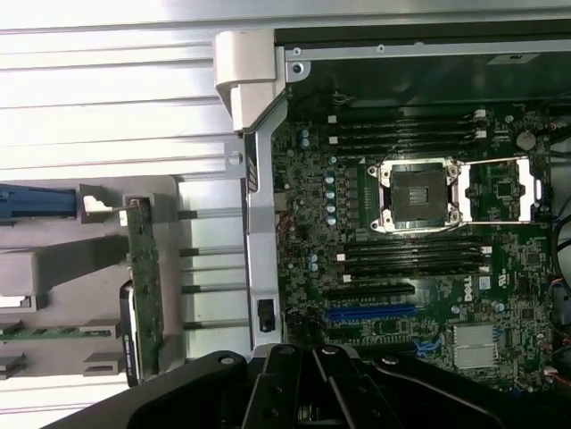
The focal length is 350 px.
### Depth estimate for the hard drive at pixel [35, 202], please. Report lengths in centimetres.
27.2 cm

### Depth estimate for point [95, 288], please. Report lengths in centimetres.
36.6 cm

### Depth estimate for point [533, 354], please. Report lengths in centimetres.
36.6 cm

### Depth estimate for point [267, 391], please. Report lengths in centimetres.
8.4 cm

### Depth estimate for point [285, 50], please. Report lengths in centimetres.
20.4 cm

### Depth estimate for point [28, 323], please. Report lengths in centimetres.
36.3 cm

